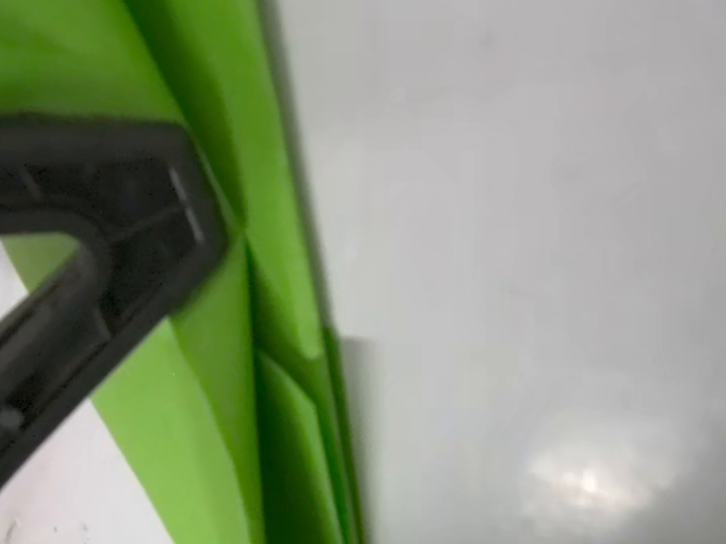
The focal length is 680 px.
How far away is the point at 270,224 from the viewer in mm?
72

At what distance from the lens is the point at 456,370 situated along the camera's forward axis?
0.062 metres

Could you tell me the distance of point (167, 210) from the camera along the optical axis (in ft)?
0.238

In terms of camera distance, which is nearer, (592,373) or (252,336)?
(592,373)

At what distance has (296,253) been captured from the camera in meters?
0.071

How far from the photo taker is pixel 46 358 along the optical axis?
0.237 ft

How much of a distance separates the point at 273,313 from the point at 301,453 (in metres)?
0.016

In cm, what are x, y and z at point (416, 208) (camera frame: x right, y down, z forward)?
(0.4, -0.5, 6.0)

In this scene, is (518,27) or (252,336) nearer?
(518,27)

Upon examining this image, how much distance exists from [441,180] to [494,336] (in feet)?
0.042

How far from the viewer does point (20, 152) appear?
0.211ft

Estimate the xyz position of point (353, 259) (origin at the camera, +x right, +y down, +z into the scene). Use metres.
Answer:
(-0.001, -0.001, 0.068)

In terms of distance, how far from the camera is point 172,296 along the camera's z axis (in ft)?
0.245

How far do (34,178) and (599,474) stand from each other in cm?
5.8

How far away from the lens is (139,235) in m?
0.072

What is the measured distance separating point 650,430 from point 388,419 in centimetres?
2.7

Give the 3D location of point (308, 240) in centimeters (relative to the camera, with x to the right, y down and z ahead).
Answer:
(-0.6, -0.3, 7.2)

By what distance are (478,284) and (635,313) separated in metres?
0.013

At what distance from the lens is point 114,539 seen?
0.476 ft

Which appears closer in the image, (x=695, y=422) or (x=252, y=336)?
(x=695, y=422)
